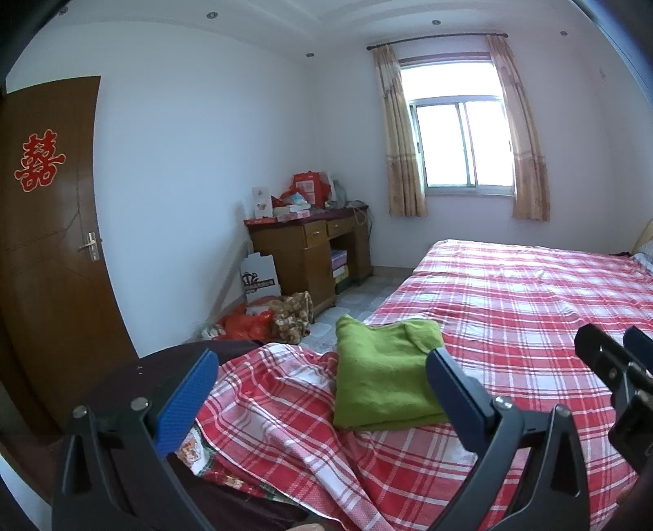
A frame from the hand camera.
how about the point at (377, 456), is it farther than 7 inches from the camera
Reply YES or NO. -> YES
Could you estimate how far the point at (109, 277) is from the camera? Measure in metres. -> 1.080 metres
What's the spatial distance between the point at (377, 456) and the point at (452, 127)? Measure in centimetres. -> 258.8 centimetres
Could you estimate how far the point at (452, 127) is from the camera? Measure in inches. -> 71.7 inches
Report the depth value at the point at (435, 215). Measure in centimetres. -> 213.3 centimetres
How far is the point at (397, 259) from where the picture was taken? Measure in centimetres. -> 248.0 centimetres
